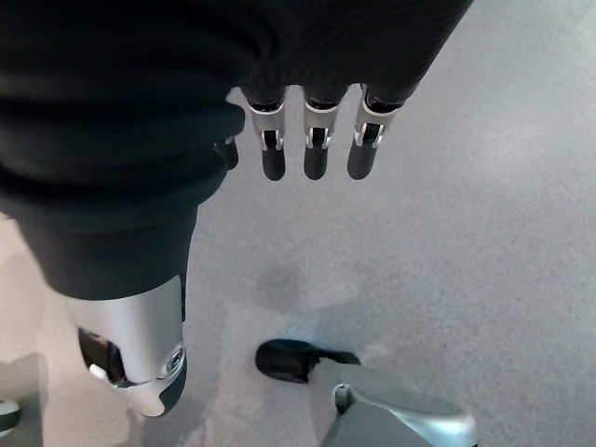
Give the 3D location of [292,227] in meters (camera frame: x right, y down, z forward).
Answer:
(0.018, -0.023, 0.619)

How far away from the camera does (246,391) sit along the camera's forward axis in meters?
0.557

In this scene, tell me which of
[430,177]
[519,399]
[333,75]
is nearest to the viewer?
[333,75]

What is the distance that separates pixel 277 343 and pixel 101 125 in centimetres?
55.2

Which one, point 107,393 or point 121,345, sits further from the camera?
point 107,393

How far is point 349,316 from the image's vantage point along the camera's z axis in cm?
55.3

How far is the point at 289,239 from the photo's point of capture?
61.4 centimetres

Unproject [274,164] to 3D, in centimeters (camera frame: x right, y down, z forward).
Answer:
(-0.7, -4.7, 18.6)

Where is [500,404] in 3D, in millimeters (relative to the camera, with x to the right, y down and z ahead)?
(352, 271, 476)

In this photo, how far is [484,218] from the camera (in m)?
0.554

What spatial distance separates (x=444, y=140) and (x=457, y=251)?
0.776 ft

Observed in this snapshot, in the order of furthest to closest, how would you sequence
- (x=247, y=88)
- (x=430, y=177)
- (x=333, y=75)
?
1. (x=430, y=177)
2. (x=247, y=88)
3. (x=333, y=75)

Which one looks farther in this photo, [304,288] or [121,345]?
[304,288]

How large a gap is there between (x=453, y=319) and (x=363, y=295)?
0.156 metres

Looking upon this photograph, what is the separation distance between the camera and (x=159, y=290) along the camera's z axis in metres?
0.097

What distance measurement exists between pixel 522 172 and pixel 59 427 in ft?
3.501

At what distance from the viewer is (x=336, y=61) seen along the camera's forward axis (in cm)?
8.3

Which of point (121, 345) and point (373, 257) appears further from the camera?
point (373, 257)

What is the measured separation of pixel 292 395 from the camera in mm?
540

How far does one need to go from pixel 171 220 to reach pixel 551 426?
2.175 ft

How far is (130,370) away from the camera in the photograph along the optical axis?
0.112 m

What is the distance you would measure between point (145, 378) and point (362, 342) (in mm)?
484

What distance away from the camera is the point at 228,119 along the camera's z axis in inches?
3.03
